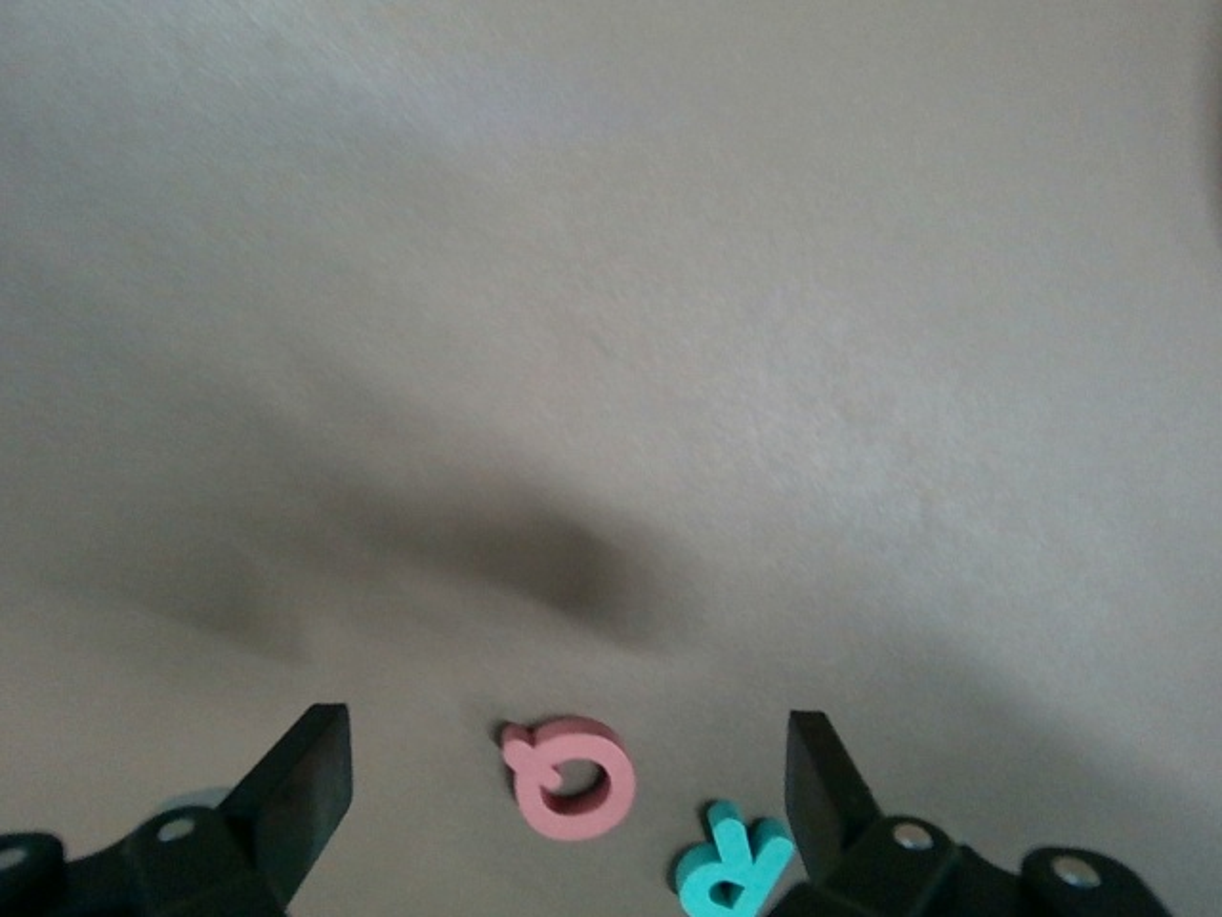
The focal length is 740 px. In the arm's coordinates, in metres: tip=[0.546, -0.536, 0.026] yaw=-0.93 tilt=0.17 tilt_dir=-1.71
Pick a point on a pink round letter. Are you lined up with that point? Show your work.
Pink round letter: at (531, 753)
Going straight down, the gripper lands at: (563, 676)
Offset right in the image ≈ -0.009 m
Offset up in the image ≈ -0.018 m
Image right, in the arm's axes = (cos(yaw), sin(yaw)) = (cos(-0.93), sin(-0.93)) = (0.598, -0.802)
Image up, in the arm's axes = (-sin(yaw), cos(yaw)) = (0.802, 0.598)
Move = offset right · image right + offset up · image up = -0.009 · (0.598, -0.802) + (-0.018) · (0.802, 0.598) = (-0.020, -0.004) m
Target = tip + move = (0.546, -0.536) + (-0.020, -0.004) = (0.526, -0.540) m
Distance to move = √((-0.020)² + (-0.004)²) = 0.02040 m
Lined up (within 0.02 m)? 0.02040 ≥ 0.02, so no
